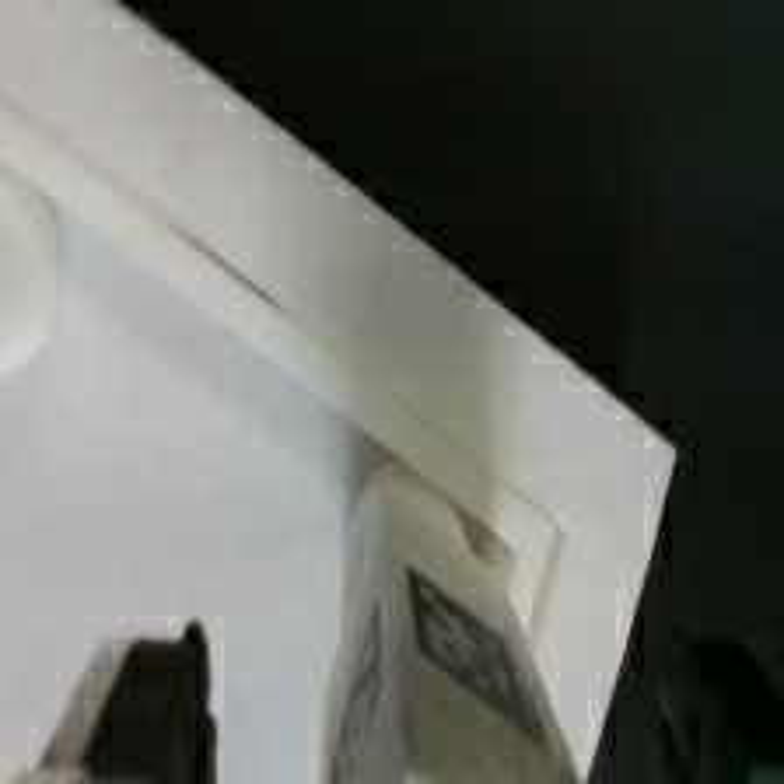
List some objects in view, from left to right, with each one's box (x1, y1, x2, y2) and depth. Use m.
1. white round object: [0, 168, 60, 374], 0.128 m
2. white tray: [0, 0, 676, 780], 0.121 m

